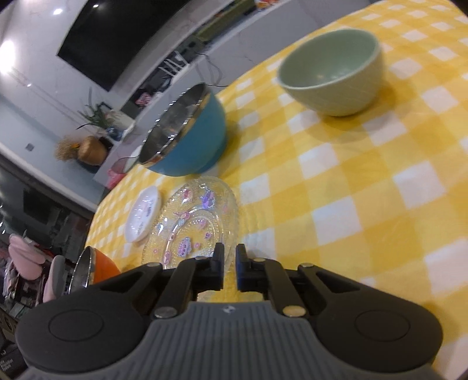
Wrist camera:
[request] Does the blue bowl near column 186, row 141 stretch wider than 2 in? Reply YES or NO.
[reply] YES
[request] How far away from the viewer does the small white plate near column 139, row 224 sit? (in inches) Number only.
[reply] 12.8
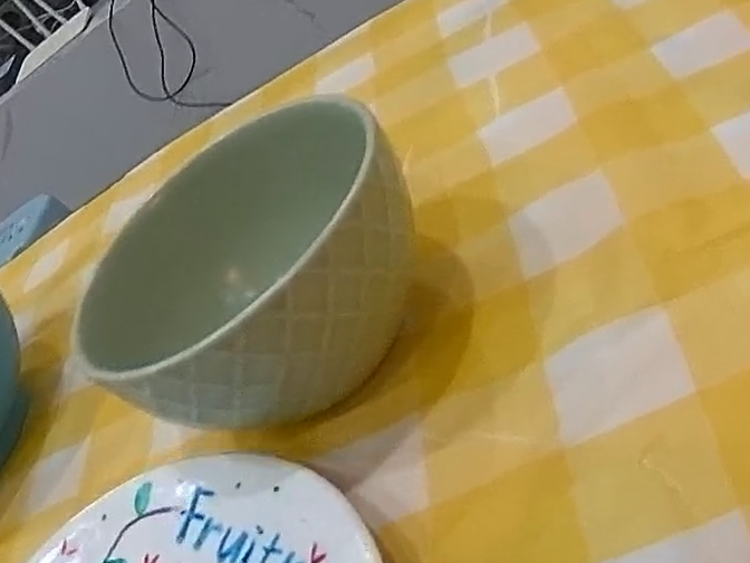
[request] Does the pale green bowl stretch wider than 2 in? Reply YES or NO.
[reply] YES
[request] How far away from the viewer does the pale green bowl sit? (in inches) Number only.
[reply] 6.7
